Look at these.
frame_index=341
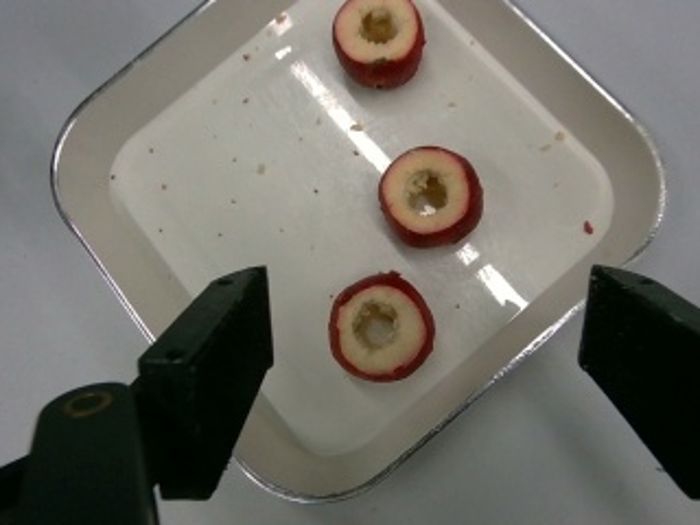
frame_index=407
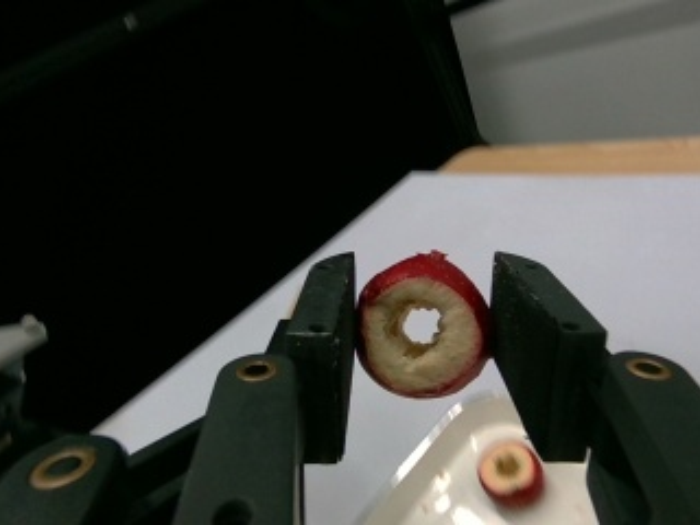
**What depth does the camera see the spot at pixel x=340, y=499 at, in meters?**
From the viewpoint of this photo, the spot at pixel x=340, y=499 is 0.273 m away.

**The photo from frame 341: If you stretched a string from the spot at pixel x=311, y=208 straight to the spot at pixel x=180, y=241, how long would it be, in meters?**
The direct distance between the spot at pixel x=311, y=208 and the spot at pixel x=180, y=241 works out to 0.046 m.

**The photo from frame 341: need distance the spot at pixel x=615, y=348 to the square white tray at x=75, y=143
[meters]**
The vector from the spot at pixel x=615, y=348 to the square white tray at x=75, y=143 has a length of 0.169 m.

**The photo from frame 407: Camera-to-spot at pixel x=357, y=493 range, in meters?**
The range from the camera to the spot at pixel x=357, y=493 is 0.270 m.

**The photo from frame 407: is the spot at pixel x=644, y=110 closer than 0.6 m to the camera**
no

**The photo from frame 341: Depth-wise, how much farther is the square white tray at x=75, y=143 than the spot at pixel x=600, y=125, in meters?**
Taking the spot at pixel x=600, y=125 as the reference, the square white tray at x=75, y=143 is farther away by 0.024 m.

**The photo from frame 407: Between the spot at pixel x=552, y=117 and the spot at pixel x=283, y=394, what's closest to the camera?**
Of the spot at pixel x=552, y=117 and the spot at pixel x=283, y=394, the shallower in depth is the spot at pixel x=283, y=394.

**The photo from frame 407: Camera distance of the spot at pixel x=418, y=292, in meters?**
From the look of it, the spot at pixel x=418, y=292 is 0.082 m from the camera.

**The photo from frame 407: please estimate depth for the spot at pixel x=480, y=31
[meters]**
The camera sees the spot at pixel x=480, y=31 at a depth of 1.628 m.

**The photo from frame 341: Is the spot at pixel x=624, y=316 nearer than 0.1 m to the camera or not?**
yes

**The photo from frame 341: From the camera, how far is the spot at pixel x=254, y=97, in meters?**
The spot at pixel x=254, y=97 has a depth from the camera of 0.170 m.

